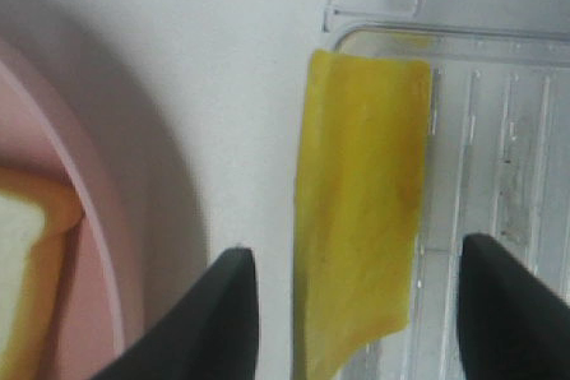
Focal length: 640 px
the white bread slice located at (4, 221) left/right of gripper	Left.
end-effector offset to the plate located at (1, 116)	Left: 10.0 centimeters, up: 0.6 centimeters, forward: 7.9 centimeters.
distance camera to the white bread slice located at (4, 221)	17.8 centimeters.
